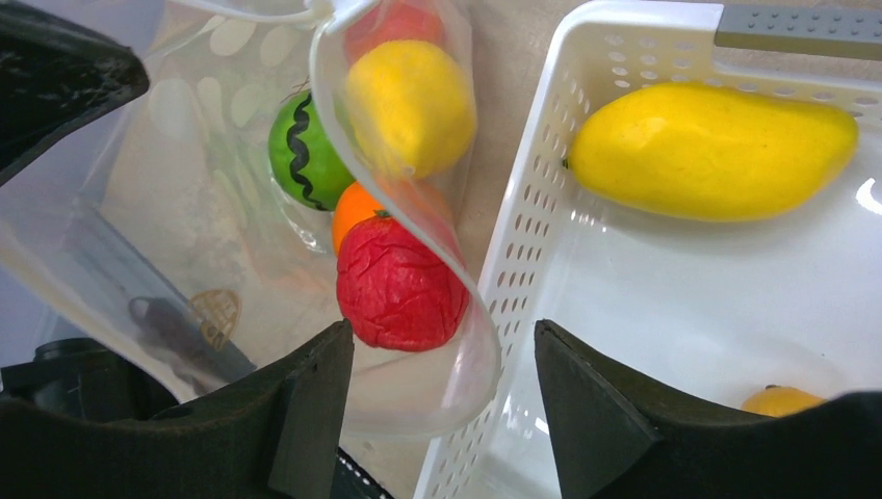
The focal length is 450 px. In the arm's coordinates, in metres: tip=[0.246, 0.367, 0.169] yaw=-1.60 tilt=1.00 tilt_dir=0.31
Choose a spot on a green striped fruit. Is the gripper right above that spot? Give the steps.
Green striped fruit: at (310, 172)
Where the gripper would land: (556, 320)
Offset right in the image ≈ -0.130 m
Offset up in the image ≈ 0.091 m
Image right, in the arm's axes = (cos(yaw), sin(yaw)) = (cos(-1.60), sin(-1.60)) = (-0.029, -1.000)
Image up, in the arm's axes = (-sin(yaw), cos(yaw)) = (1.000, -0.029)
Move = offset right * image right + offset up * image up = -0.130 * (-0.029, -1.000) + 0.091 * (1.000, -0.029) = (0.095, 0.127) m
Goal = tip + move = (0.246, 0.367) + (0.095, 0.127) = (0.341, 0.494) m
Distance to move = sqrt(0.095^2 + 0.127^2) = 0.159 m
Lined up (within 0.02 m)? 0.159 >= 0.02, so no
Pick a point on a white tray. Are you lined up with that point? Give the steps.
White tray: at (730, 307)
Where the gripper would land: (556, 320)
Offset right in the image ≈ 0.094 m
Offset up in the image ≈ 0.008 m
Image right, in the arm's axes = (cos(yaw), sin(yaw)) = (cos(-1.60), sin(-1.60)) = (-0.029, -1.000)
Image up, in the arm's axes = (-sin(yaw), cos(yaw)) = (1.000, -0.029)
Move = offset right * image right + offset up * image up = 0.094 * (-0.029, -1.000) + 0.008 * (1.000, -0.029) = (0.005, -0.094) m
Goal = tip + move = (0.246, 0.367) + (0.005, -0.094) = (0.251, 0.273) m
Distance to move = sqrt(0.005^2 + (-0.094)^2) = 0.094 m
Lined up (within 0.02 m)? 0.094 >= 0.02, so no
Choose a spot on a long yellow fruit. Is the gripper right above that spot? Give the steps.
Long yellow fruit: at (696, 151)
Where the gripper would land: (556, 320)
Offset right in the image ≈ 0.080 m
Offset up in the image ≈ 0.078 m
Image right, in the arm's axes = (cos(yaw), sin(yaw)) = (cos(-1.60), sin(-1.60)) = (-0.029, -1.000)
Image up, in the arm's axes = (-sin(yaw), cos(yaw)) = (1.000, -0.029)
Move = offset right * image right + offset up * image up = 0.080 * (-0.029, -1.000) + 0.078 * (1.000, -0.029) = (0.076, -0.082) m
Goal = tip + move = (0.246, 0.367) + (0.076, -0.082) = (0.322, 0.285) m
Distance to move = sqrt(0.076^2 + (-0.082)^2) = 0.112 m
Lined up (within 0.02 m)? 0.112 >= 0.02, so no
